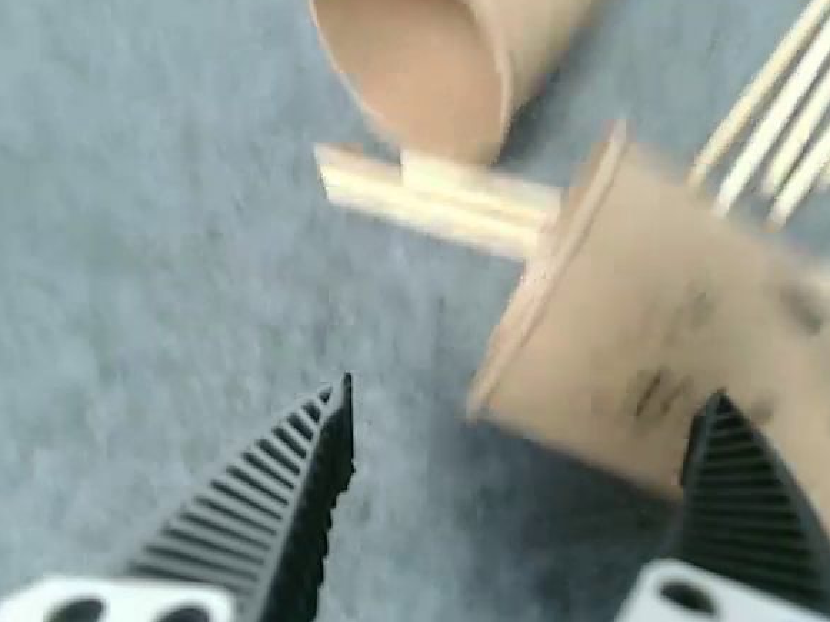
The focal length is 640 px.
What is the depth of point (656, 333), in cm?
11.0
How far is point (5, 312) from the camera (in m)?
0.190
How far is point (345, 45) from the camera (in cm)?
19.1
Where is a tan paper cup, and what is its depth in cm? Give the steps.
Position in the image: (652, 306)
Edge pixels: (660, 489), (762, 241)
Span in pixels = sqrt((762 - 660)**2 + (489 - 241)**2) = 268 px
Physical span ~ 4.8 cm
Distance = focal length * physical span / span in pixels = 640 * 4.8 / 268 = 11.5 cm
